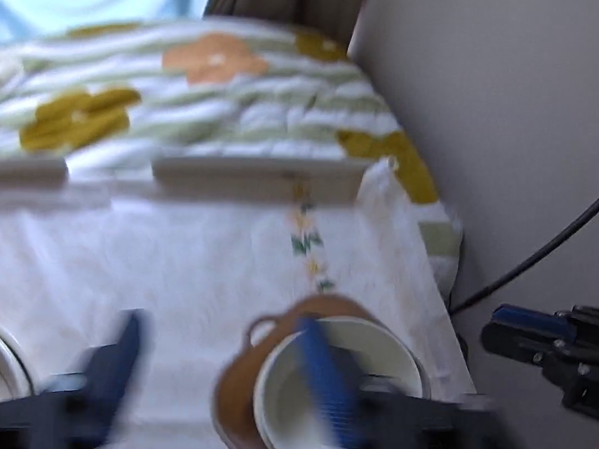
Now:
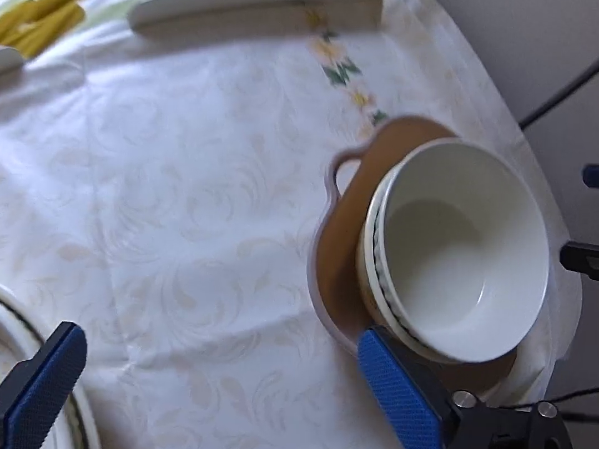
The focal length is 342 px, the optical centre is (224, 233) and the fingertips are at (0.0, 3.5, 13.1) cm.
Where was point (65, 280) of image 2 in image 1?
[57, 350]
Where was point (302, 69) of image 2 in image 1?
[274, 236]
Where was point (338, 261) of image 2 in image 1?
[247, 393]
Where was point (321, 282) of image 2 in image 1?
[224, 403]
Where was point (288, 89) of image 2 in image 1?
[257, 252]
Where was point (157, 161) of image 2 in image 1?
[144, 287]
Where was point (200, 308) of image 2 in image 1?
[145, 396]
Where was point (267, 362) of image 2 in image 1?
[183, 446]
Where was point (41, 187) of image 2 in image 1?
[58, 279]
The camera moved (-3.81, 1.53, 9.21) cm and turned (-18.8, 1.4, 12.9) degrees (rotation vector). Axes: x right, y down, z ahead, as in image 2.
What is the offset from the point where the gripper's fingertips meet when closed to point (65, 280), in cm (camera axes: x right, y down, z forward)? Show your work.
Match in image 1: (57, 350)
Lens distortion: too large to triangulate
Depth ≈ 22.1 cm
Right of the camera ≈ -11.2 cm
Down from the camera ≈ 3.3 cm
Offset = (right, down, depth) − fingertips = (-11.2, 3.3, 22.1) − (0.0, 3.5, 13.1) = (-11.2, -0.2, 9.0) cm
Between the fingers? no
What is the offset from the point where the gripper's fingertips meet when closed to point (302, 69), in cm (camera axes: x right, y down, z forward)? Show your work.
Match in image 1: (274, 236)
Lens distortion: too large to triangulate
Depth ≈ 28.0 cm
Right of the camera ≈ 7.1 cm
Down from the camera ≈ -15.0 cm
Offset = (right, down, depth) − fingertips = (7.1, -15.0, 28.0) − (0.0, 3.5, 13.1) = (7.1, -18.5, 14.9) cm
Between the fingers? no
